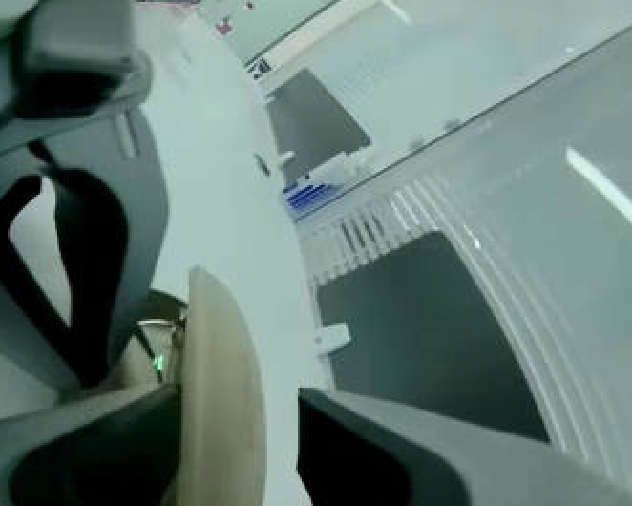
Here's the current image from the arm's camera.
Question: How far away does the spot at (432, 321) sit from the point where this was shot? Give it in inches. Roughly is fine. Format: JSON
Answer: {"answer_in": 16}

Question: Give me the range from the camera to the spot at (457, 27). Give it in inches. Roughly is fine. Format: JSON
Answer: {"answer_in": 31}

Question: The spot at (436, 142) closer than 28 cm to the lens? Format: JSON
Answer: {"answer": false}

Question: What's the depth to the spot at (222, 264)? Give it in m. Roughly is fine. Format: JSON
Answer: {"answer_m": 0.35}

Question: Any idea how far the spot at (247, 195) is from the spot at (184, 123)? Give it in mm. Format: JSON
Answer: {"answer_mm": 173}

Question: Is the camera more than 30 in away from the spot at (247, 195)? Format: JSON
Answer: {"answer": false}

